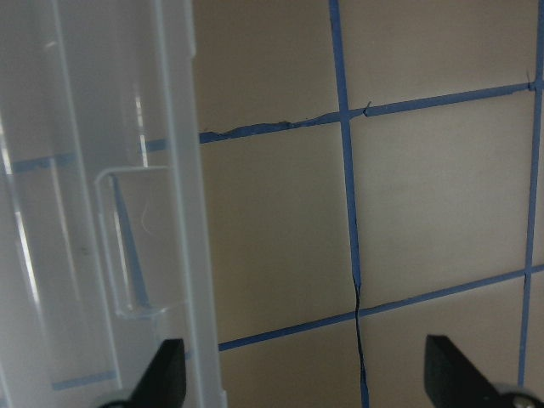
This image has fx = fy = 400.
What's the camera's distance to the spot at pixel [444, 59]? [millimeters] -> 418 millimeters
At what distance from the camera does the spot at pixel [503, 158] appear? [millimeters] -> 464 millimeters
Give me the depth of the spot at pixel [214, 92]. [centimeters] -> 38.1 centimeters
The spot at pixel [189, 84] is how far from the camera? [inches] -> 14.7 inches
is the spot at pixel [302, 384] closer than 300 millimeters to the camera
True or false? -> False
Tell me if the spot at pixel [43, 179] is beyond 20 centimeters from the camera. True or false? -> True
